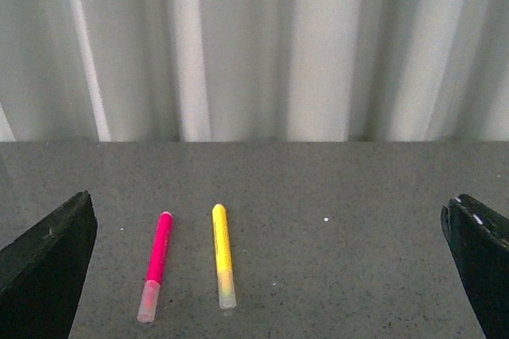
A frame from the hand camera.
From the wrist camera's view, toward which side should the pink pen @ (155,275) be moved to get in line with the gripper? right
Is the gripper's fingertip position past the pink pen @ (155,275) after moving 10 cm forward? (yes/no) no
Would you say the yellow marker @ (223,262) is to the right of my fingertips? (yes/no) no
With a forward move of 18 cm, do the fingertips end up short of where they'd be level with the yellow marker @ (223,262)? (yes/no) yes
